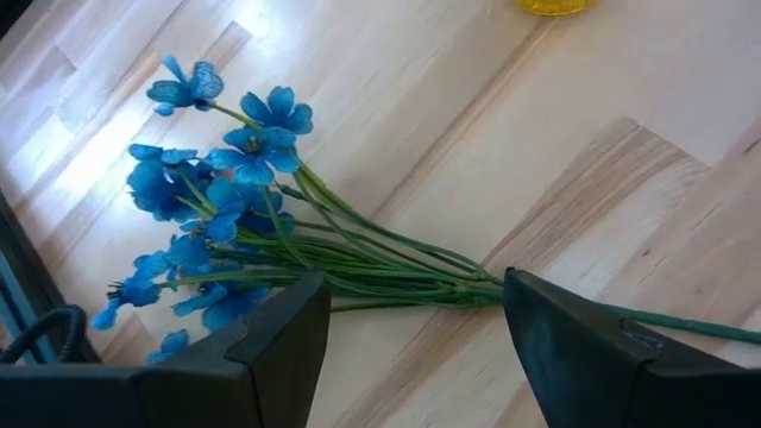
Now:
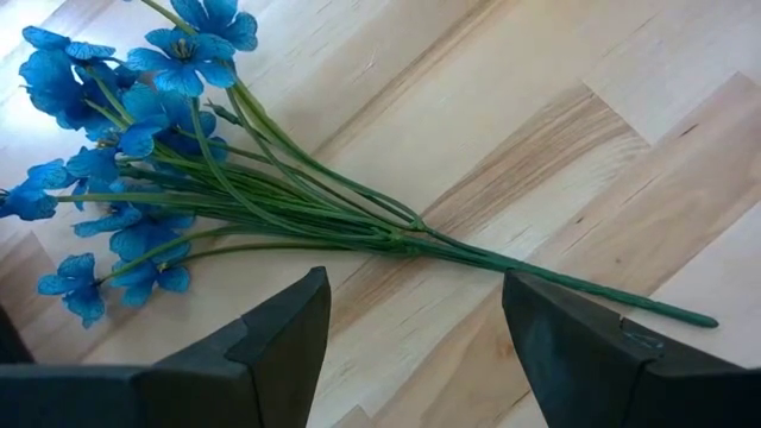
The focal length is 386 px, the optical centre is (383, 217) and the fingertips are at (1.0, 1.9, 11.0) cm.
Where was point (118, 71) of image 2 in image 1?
[199, 166]
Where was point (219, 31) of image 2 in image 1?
[281, 123]
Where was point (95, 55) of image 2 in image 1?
[183, 158]
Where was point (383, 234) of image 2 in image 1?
[448, 287]
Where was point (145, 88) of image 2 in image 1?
[224, 179]
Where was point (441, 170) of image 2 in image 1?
[497, 217]
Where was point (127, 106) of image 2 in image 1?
[211, 197]
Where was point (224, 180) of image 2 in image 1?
[296, 252]
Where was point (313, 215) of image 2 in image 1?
[380, 277]
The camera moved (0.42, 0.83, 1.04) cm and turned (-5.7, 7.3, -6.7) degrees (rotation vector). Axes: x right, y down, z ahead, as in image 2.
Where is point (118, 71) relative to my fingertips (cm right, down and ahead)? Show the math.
Same point in image 1: (199, 166)
Lens distortion: small
Without the rotation = (199, 166) rotated by (5.7, -7.3, 6.7) degrees = (140, 95)
Disparity in y = 95 − 71 = 24 px
Pixels from centre = 95 − 217 = -122 px
Depth = (focal length × move down − pixels from centre × move ahead) / disparity = (386 × 0.83 − (-122) × 1.04) / 24 = (320.38 − (-126.88)) / 24 = 447.26 / 24 = 18.6 cm
Right of the camera ≈ -13.0 cm
Down from the camera ≈ -7.1 cm
Offset = (right, down, depth) − fingertips = (-13.0, -7.1, 18.6) − (1.0, 1.9, 11.0) = (-14.0, -9.0, 7.6) cm
Is that point where the fingertips would close? no
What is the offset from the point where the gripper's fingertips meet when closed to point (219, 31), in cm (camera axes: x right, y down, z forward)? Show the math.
Same point in image 1: (281, 123)
Lens distortion: small
Without the rotation = (281, 123) rotated by (5.7, -7.3, 6.7) degrees = (237, 61)
Disparity in y = 61 − 31 = 30 px
Pixels from centre = 61 − 217 = -156 px
Depth = (focal length × move down − pixels from centre × move ahead) / disparity = (386 × 0.83 − (-156) × 1.04) / 30 = (320.38 − (-162.24)) / 30 = 482.62 / 30 = 16.1 cm
Right of the camera ≈ -6.9 cm
Down from the camera ≈ -7.9 cm
Offset = (right, down, depth) − fingertips = (-6.9, -7.9, 16.1) − (1.0, 1.9, 11.0) = (-7.9, -9.8, 5.1) cm
Is that point where the fingertips would close? no
